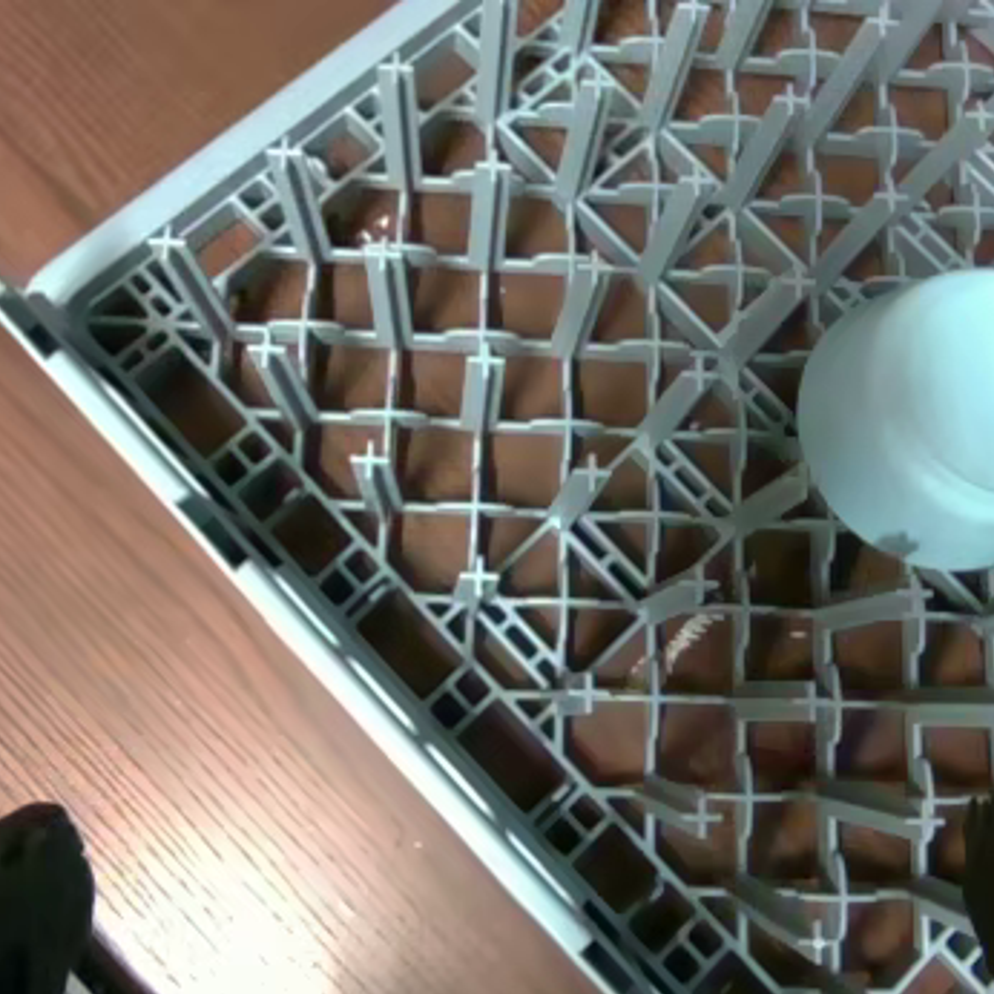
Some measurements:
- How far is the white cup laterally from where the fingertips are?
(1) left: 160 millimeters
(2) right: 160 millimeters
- 2
